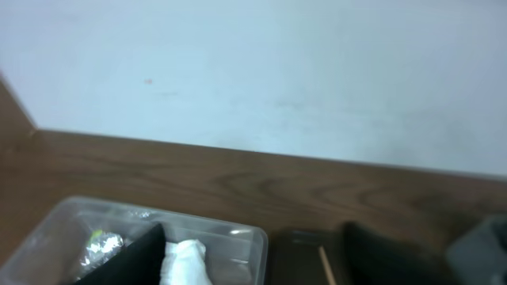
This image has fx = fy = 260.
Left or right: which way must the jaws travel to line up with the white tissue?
Left.
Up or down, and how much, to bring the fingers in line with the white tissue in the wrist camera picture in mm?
Down by 265 mm.
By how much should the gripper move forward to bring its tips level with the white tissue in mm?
~193 mm.
